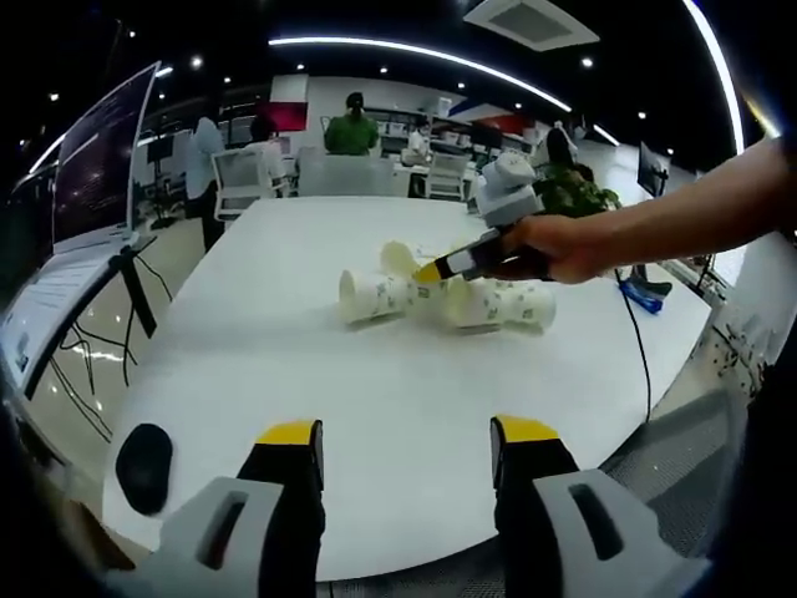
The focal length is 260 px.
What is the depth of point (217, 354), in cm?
27.9
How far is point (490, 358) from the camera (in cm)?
34.2
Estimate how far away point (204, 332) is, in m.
0.307
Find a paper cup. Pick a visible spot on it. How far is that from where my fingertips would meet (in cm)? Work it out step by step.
Where the fingertips would meet: at (399, 401), depth ~ 12.4 cm
Paper cup: at (366, 295), depth ~ 34.5 cm
Ahead = object depth - fingertip depth = 34.5 - 12.4 = 22.1 cm
Right of the fingertips ~ -4.7 cm
Down from the fingertips ~ -5.5 cm
Distance = sqrt(ahead**2 + right**2 + down**2) = sqrt(22.1**2 + (-4.7)**2 + (-5.5)**2) = 23.3 cm
